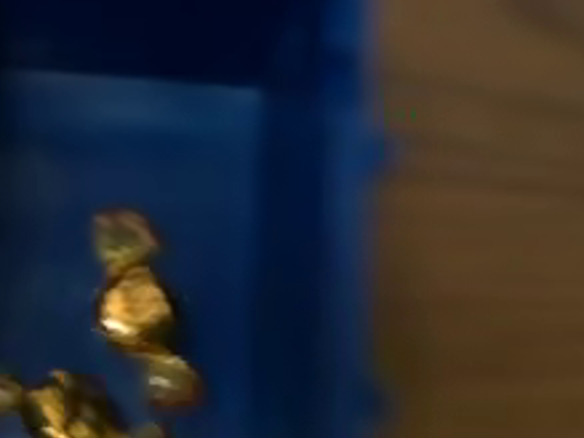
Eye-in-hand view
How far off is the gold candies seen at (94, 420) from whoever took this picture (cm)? 22.9 centimeters
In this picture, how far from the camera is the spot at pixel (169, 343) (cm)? 24.4 centimeters
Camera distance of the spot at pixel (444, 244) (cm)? 27.9 centimeters
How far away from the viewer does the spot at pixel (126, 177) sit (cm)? 25.5 centimeters
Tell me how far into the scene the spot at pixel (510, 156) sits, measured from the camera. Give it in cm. 29.3 centimeters
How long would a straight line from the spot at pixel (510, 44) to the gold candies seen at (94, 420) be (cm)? 18.0 centimeters
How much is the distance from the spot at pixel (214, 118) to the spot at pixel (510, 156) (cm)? 9.6 centimeters
